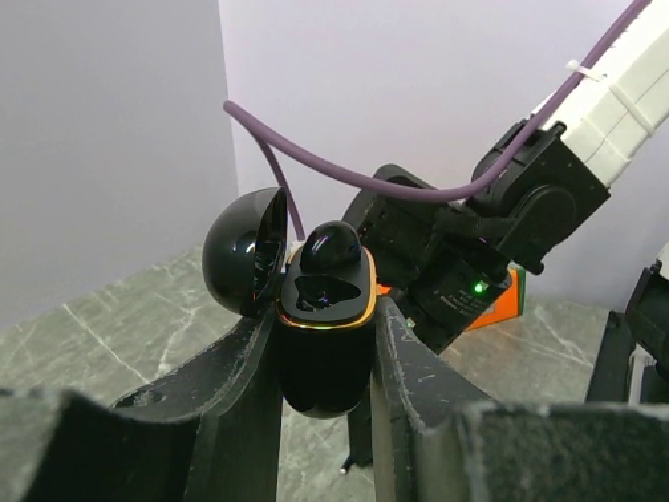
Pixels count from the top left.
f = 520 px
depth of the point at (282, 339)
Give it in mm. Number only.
118
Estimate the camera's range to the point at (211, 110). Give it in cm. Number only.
94.4
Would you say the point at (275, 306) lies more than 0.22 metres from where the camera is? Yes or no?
No
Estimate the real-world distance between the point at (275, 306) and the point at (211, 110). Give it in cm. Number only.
88.7
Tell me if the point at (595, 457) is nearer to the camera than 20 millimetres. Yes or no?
No
